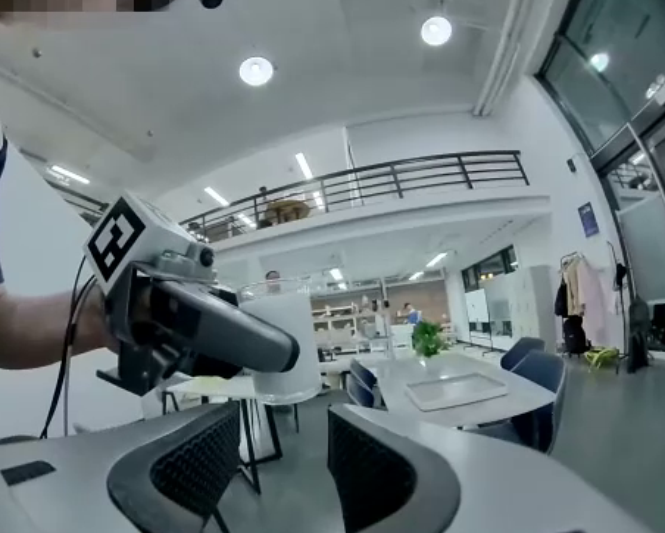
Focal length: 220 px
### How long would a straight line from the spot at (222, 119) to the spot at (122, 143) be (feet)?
Approx. 8.7 ft.

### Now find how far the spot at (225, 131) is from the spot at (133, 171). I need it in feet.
Approx. 9.7 ft.

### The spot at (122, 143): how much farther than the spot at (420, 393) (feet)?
Approx. 8.8 ft.

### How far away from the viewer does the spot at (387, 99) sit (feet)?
Approx. 13.6 ft.

